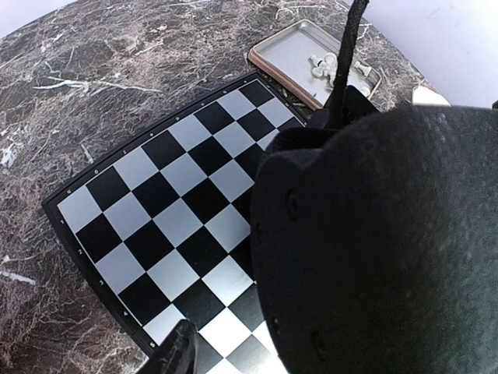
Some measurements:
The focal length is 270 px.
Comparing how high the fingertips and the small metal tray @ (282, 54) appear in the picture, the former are lower.
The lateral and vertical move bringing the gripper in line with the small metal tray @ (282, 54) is 5 cm right and 12 cm up.
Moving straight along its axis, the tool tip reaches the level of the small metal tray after 34 cm.
